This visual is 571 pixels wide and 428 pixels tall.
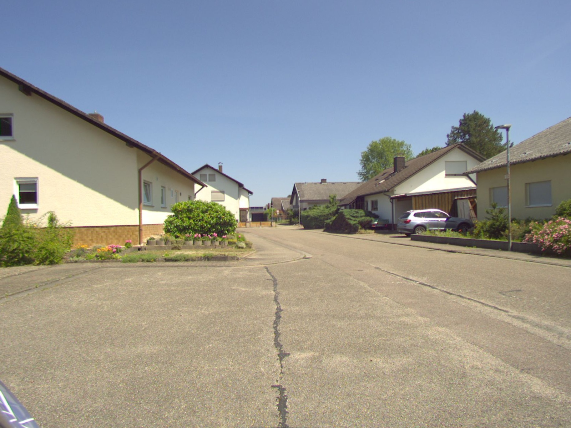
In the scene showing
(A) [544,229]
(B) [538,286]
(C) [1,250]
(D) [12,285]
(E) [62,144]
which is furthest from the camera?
(E) [62,144]

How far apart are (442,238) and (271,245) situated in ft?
29.4

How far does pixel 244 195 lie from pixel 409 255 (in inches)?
1896

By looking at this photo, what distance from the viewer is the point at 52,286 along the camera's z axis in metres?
8.10

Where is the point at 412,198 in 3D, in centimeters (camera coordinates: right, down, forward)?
(916, -112, 2587)

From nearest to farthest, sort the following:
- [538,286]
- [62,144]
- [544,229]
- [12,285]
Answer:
[538,286] < [12,285] < [544,229] < [62,144]

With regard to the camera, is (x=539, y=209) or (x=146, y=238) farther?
(x=539, y=209)

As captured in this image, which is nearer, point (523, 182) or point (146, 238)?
point (146, 238)

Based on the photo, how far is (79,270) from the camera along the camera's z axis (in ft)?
34.7

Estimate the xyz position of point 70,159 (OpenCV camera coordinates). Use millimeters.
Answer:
(-9174, -2235, 14995)

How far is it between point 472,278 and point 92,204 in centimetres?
1435

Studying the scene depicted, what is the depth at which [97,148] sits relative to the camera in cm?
1507

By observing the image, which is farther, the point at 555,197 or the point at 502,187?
the point at 502,187

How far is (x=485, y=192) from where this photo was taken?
2189 centimetres

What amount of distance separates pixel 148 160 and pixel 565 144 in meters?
19.3

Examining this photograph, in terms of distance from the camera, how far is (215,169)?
53.5 m

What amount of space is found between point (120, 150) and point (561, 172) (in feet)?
65.1

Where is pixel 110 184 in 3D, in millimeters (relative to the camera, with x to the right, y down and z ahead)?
(-7496, -1227, 15089)

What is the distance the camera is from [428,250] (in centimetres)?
1518

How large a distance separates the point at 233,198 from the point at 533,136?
39.5m

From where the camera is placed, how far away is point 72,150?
15.0 metres

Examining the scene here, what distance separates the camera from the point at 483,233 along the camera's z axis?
1692cm

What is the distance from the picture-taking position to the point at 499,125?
45.5 feet
